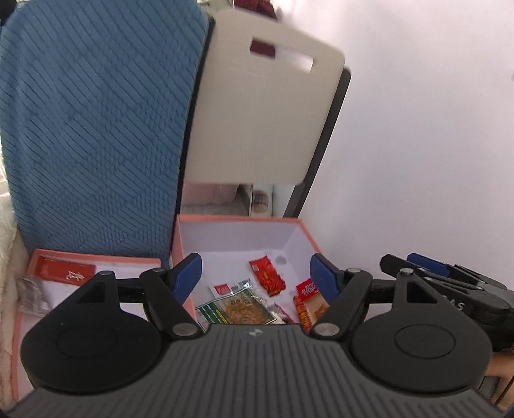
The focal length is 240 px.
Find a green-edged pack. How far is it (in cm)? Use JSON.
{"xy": [237, 310], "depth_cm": 44.1}
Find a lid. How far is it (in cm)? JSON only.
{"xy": [128, 260], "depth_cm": 45.7}
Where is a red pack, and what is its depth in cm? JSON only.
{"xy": [267, 274], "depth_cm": 53.9}
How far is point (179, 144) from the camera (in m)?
0.367
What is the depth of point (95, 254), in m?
0.426
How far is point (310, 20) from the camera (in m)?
0.738
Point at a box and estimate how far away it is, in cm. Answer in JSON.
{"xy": [238, 220], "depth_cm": 51.8}
